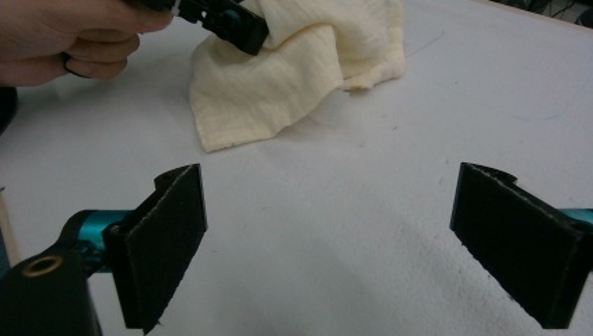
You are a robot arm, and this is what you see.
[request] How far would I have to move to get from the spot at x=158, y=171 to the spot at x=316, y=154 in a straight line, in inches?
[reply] ~4.0 inches
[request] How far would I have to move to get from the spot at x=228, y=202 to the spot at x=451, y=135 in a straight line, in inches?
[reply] ~6.2 inches
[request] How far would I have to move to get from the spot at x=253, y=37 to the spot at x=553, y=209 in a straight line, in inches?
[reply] ~7.1 inches
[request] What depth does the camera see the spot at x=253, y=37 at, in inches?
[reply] ~7.7 inches
